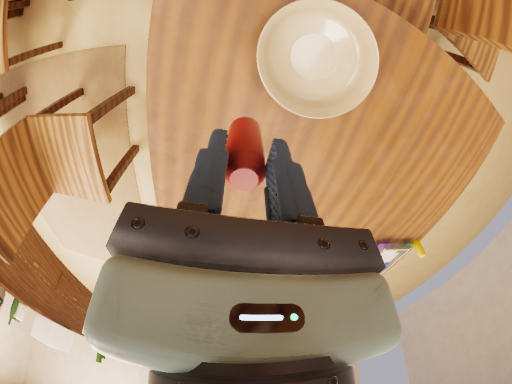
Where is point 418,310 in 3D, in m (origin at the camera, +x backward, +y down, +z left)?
(-4.752, 3.942, -5.406)

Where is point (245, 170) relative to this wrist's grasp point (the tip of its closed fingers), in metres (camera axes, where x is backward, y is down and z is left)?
(0.010, 0.016, 0.001)

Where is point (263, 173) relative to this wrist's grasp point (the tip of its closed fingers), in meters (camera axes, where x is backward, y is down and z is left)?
(0.001, 0.017, -0.012)

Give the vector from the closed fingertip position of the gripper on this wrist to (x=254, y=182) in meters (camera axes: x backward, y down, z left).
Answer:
(0.003, 0.023, -0.005)

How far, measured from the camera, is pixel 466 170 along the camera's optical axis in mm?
424

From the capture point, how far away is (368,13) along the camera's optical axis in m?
0.214

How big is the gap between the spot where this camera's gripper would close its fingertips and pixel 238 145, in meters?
0.008

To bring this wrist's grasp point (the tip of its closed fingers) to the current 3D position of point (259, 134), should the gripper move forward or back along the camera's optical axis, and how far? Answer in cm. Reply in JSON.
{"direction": "forward", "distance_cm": 2.9}

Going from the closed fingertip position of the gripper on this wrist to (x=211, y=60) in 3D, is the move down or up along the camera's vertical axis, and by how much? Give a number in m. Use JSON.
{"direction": "up", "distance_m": 0.172}

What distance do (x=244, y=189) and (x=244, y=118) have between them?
0.077 m

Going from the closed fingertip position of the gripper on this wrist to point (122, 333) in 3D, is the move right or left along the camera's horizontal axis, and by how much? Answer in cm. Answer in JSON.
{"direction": "left", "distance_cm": 2.4}

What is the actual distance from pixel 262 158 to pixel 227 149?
1.13 inches

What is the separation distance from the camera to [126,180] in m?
1.329

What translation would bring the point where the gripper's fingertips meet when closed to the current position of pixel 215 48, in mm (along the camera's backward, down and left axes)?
(-113, -186, 55)

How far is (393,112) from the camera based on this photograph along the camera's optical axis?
1.085ft

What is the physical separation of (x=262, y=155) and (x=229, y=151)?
25 millimetres

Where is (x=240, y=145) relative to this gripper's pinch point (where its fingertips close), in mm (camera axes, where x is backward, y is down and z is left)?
(0, -4, 5)

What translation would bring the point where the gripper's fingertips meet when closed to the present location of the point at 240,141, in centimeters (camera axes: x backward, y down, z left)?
(-0.5, -0.8, 0.5)

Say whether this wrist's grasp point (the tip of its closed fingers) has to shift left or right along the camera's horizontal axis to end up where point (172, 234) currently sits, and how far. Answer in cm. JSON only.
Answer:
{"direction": "left", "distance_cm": 1.8}

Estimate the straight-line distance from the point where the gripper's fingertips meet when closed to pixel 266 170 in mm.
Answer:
20
